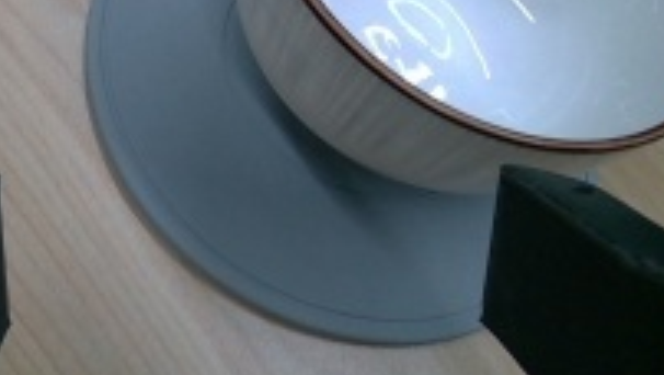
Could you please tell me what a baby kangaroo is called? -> A joey
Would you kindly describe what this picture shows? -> The picture shows a close-up of a light-coloured round vessel with a brown rim on a flat blue-grey disc over a wood-grain surface, with dark gripper fingers at the edges.
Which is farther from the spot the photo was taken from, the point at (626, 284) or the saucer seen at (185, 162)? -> the saucer seen at (185, 162)
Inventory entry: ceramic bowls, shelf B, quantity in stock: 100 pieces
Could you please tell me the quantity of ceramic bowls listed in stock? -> The listed quantity in stock is 100 pieces.
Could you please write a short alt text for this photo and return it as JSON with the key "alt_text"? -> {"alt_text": "A pale bowl with a brown rim on a round blue-grey plate, on a light wooden surface"}
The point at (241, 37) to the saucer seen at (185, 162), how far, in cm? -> 4.4 cm
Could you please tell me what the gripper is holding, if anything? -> The gripper does not appear to be holding anything.
